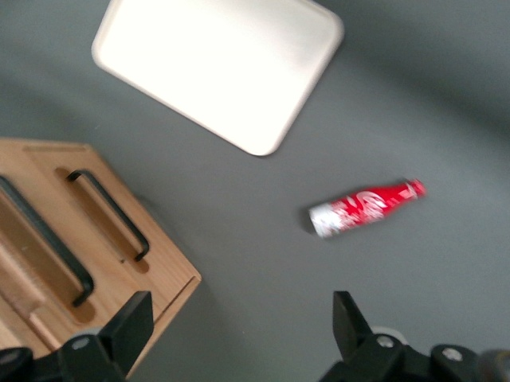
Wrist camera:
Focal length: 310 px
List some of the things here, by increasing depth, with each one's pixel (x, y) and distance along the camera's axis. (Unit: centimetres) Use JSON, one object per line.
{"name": "wooden drawer cabinet", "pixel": [76, 243], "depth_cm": 38.7}
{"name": "red bottle", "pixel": [371, 204], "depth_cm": 50.9}
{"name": "white tray", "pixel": [243, 71], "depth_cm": 54.5}

